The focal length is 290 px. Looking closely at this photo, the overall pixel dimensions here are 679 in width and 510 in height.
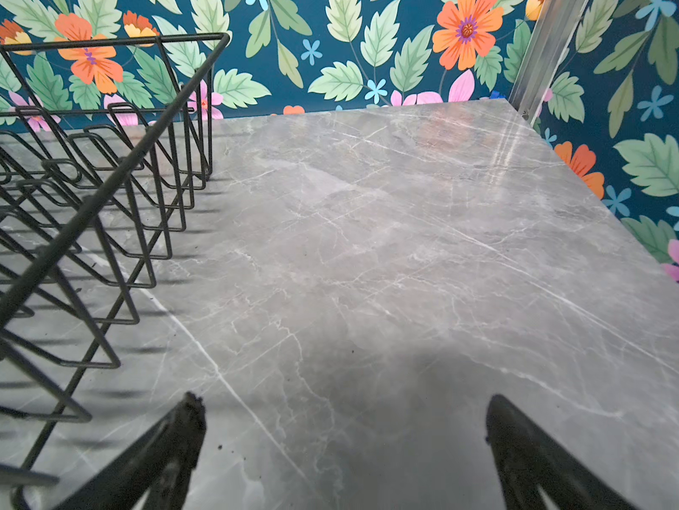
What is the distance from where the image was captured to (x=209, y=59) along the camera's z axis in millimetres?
200

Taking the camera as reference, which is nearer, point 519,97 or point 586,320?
point 586,320

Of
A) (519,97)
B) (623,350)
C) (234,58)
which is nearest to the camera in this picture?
(623,350)

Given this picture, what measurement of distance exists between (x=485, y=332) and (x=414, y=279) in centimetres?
5.6

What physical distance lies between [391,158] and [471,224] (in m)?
0.115

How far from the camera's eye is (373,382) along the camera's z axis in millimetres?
172

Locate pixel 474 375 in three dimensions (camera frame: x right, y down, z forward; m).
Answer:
(0.081, 0.067, 0.172)

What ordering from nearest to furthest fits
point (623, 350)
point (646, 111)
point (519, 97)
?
point (623, 350) < point (646, 111) < point (519, 97)

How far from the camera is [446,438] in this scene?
0.505 ft

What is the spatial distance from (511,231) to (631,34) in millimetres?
246

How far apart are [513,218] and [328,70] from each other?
0.996 ft

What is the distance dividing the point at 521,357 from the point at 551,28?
398 millimetres

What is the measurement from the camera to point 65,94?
39.9 cm

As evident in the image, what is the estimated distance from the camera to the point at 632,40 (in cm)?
27.8

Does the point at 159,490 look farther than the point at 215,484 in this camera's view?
No

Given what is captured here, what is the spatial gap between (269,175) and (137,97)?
0.272 meters

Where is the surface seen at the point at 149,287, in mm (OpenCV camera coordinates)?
(-139, 22, 211)

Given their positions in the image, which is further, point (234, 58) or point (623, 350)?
point (234, 58)

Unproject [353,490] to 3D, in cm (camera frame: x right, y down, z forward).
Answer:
(0.7, 10.8, 14.3)

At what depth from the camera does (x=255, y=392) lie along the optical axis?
0.566 feet

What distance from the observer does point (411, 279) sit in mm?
215

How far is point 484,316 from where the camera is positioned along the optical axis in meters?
0.195

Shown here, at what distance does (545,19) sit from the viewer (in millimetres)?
348
